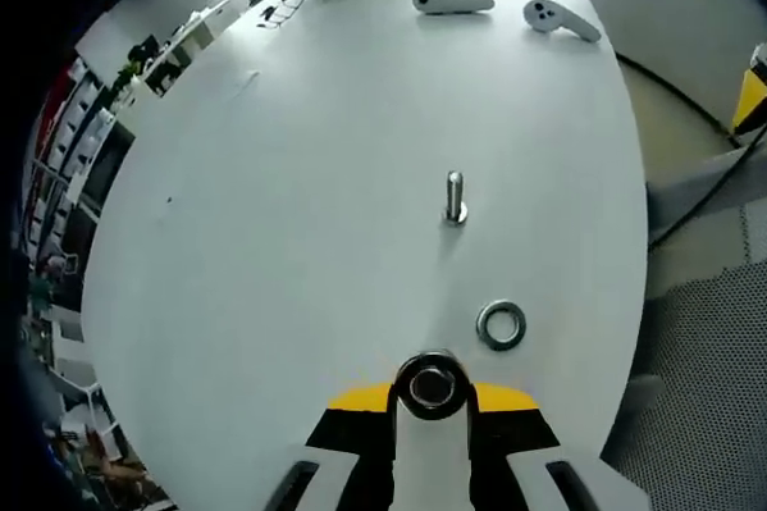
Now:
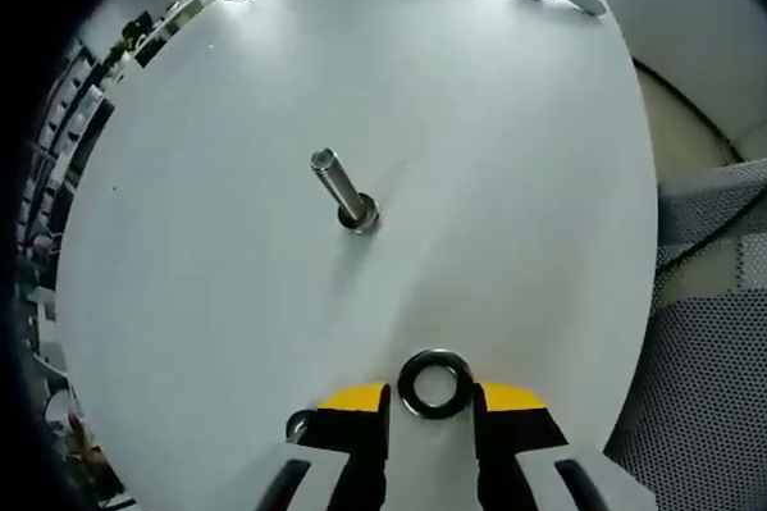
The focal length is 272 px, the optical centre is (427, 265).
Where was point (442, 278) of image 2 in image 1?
[510, 254]
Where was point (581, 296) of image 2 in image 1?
[598, 262]
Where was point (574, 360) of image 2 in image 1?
[598, 305]
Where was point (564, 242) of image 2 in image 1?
[583, 228]
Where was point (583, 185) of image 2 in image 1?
[592, 189]
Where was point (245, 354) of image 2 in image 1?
[360, 323]
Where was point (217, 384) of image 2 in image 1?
[326, 355]
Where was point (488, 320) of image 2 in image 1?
[541, 279]
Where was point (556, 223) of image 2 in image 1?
[577, 216]
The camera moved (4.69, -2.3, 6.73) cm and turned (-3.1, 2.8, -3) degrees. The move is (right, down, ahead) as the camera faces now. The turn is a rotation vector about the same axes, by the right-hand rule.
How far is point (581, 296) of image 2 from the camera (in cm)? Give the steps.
In image 1: (598, 262)
Lens distortion: too large to triangulate
Depth: about 13.2 cm
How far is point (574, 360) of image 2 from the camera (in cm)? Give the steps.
In image 1: (598, 305)
Lens distortion: too large to triangulate
Depth: about 12.6 cm
